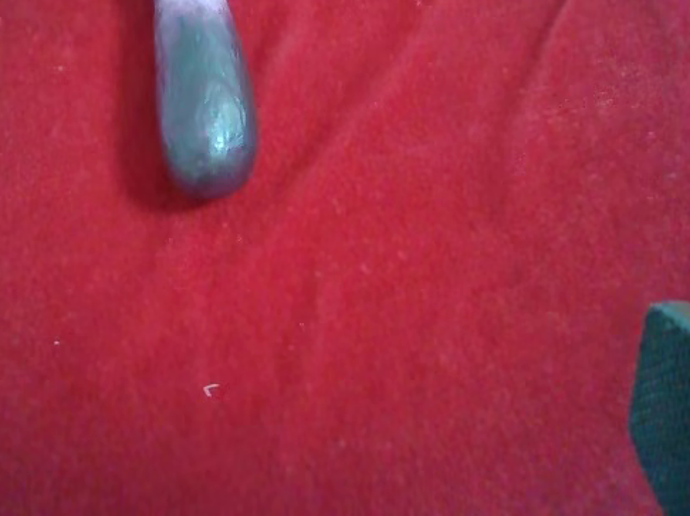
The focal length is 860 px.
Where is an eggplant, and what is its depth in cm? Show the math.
Location: (203, 94)
Edges: (155, 53), (240, 44)
Span in pixels = sqrt((240 - 155)**2 + (53 - 44)**2) = 85 px
Actual span ~ 3.7 cm
Distance = focal length * actual span / span in pixels = 860 * 3.7 / 85 = 37.4 cm
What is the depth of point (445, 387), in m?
0.35
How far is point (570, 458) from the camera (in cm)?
33.5
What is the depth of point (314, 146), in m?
0.40
